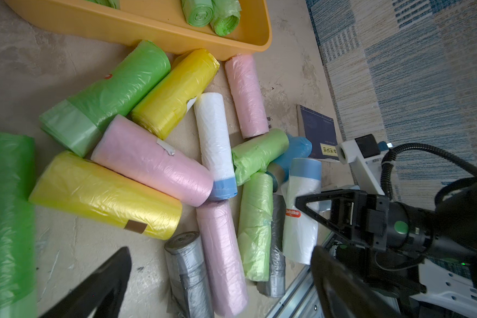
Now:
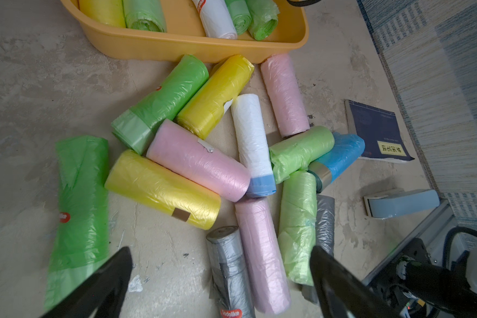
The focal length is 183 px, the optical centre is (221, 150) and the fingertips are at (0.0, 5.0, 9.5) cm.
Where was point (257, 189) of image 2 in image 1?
[219, 192]
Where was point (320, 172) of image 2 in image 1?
[276, 173]
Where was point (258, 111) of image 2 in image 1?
[222, 111]
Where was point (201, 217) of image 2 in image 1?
[159, 228]
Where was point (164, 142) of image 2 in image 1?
[116, 143]
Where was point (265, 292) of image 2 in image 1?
[225, 296]
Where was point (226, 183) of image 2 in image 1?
[188, 188]
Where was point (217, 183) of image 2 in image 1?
[178, 188]
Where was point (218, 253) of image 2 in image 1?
[178, 265]
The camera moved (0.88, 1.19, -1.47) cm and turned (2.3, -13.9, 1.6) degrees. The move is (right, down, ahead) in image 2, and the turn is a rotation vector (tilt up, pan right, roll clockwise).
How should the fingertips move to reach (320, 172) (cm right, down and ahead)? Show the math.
Same point in image 1: (276, 173)
Lens distortion: small, but non-square pixels can throw off triangulation
Estimated depth ≈ 29.8 cm
Right of the camera = (x − centre x) × depth / focal length = (320 − 221) × 29.8 / 183 = 16.1 cm
Down from the camera = (y − centre y) × depth / focal length = (172 − 150) × 29.8 / 183 = 3.6 cm
Offset = (right, down, depth) − fingertips = (16.1, 3.6, 29.8) − (0.0, 5.0, 9.5) = (16.1, -1.4, 20.3) cm
Between the fingers? no
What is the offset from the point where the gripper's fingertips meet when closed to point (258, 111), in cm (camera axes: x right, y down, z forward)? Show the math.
Same point in image 1: (222, 111)
Lens distortion: small
Without the rotation = (222, 111) rotated by (-2.3, 13.9, -1.6) degrees = (266, 117)
Disparity in x = 266 − 258 = 8 px, too small to triangulate
Estimated depth ≈ 27.7 cm
Right of the camera ≈ 5.6 cm
Down from the camera ≈ -5.5 cm
Offset = (right, down, depth) − fingertips = (5.6, -5.5, 27.7) − (0.0, 5.0, 9.5) = (5.6, -10.5, 18.2) cm
Between the fingers? no
